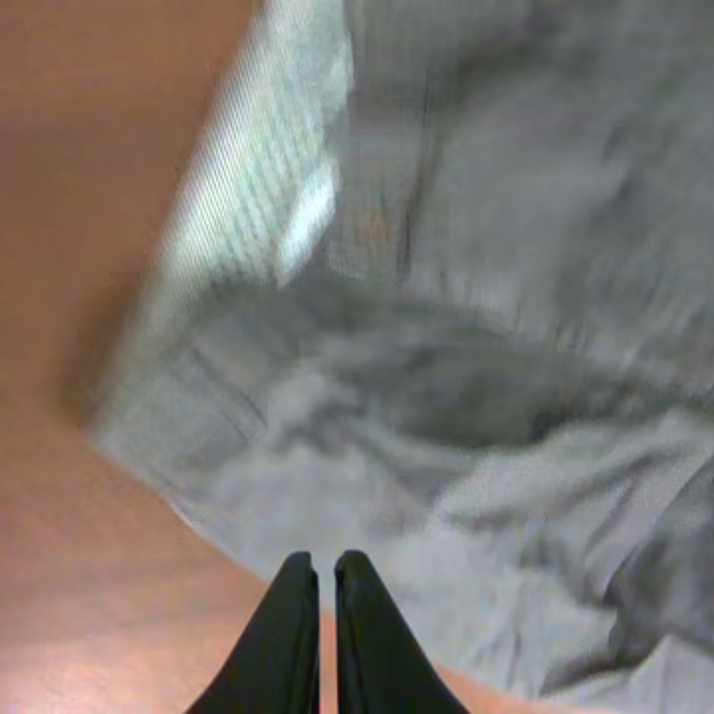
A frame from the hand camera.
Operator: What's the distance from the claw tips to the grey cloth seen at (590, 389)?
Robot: 254 mm
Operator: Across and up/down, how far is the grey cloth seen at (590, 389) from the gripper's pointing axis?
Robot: right: 126 mm / down: 80 mm
